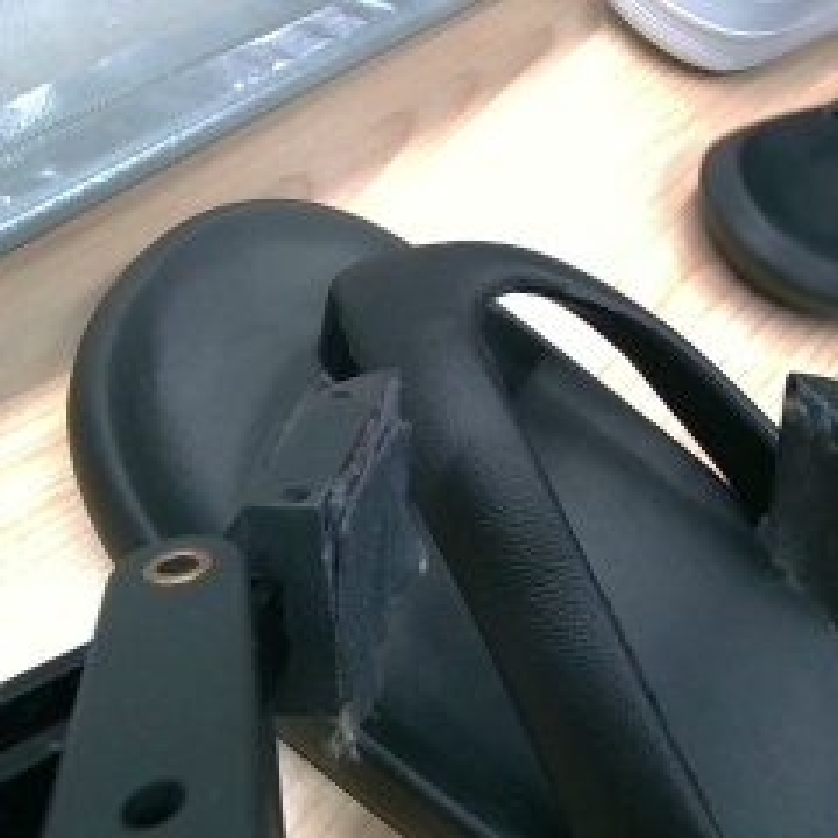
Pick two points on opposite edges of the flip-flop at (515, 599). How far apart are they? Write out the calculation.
Real size ~ 13.3 cm
Edges: (337, 778), (730, 385)
Apparent size = sqrt((730 - 337)**2 + (778 - 385)**2) = 556 px
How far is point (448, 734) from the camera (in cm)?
15.5
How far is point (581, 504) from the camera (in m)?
0.195
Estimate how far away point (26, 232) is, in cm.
19.9
